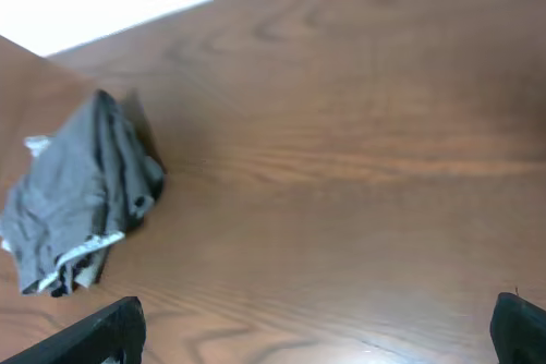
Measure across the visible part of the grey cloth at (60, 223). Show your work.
Actual size ≈ 29.4 cm
Opposite edges: (18, 277), (133, 132)
Apparent size = √((133 - 18)² + (277 - 132)²) = 185 px
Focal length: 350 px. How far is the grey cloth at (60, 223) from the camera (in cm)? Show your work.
Distance = focal length · actual size / apparent size = 350 · 29.4 / 185 = 55.6 cm
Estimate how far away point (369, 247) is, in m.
0.379
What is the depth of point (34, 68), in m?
0.895
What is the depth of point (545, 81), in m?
0.340
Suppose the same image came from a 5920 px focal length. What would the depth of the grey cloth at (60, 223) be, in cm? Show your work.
Distance = focal length · actual size / apparent size = 5920 · 29.4 / 185 = 940.8 cm
